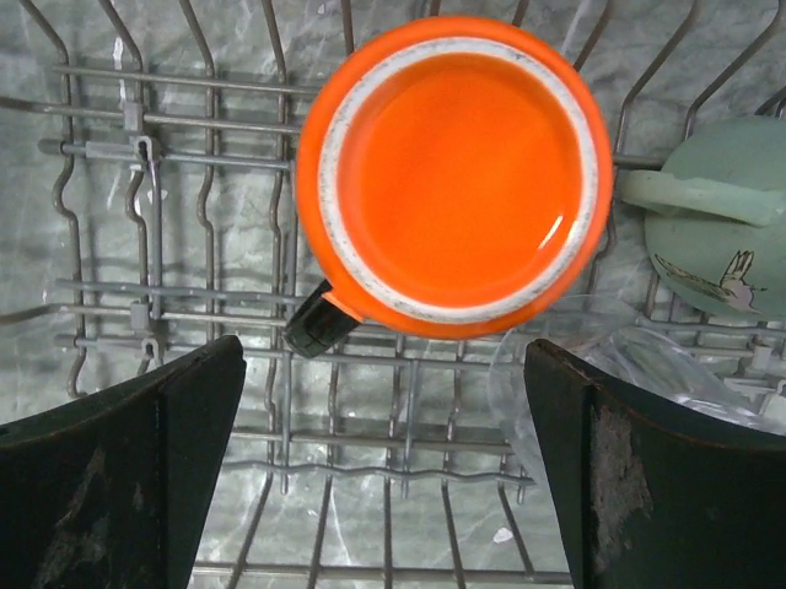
Q: Scanning the photo from its right edge to its left, does the centre come before or after the mint-green mug?
A: after
Q: In a horizontally flipped copy of this photo, which side of the mint-green mug would the black handle be on: right or left?
A: right
Q: In a y-up frame laid over the photo, is the y component of the offset vector from the mint-green mug toward the black handle negative or positive?
A: negative
